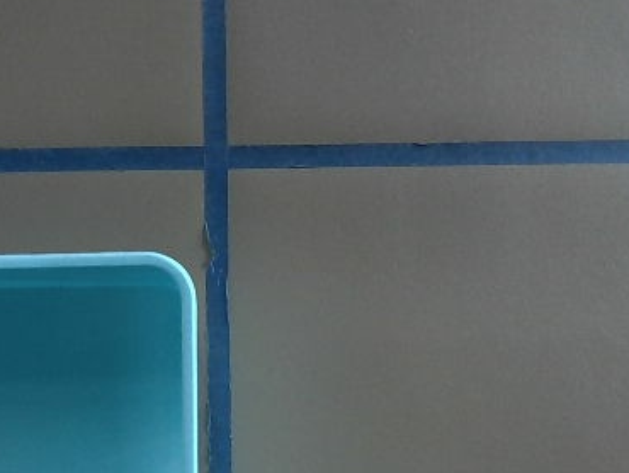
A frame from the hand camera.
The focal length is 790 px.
Operator: How far is the surface at 362,385 from me, looking through this camera?
Robot: About 34.4 cm
Operator: How far is the surface at 43,283 from me, looking through this camera?
Robot: About 33.3 cm
Operator: How far is the surface at 182,225 from me, looking through this camera?
Robot: About 34.2 cm
Operator: How far is the surface at 300,216 from me, looking through this camera?
Robot: About 34.6 cm
Operator: How far is the surface at 169,232 from me, looking through this camera?
Robot: About 34.1 cm
Operator: How far is the surface at 623,291 from me, looking through this camera?
Robot: About 35.5 cm
Operator: Depth estimate for the surface at 45,381, please.
Robot: About 33.1 cm
Operator: how far away is the surface at 362,385 from the surface at 169,232
Robot: About 10.8 cm
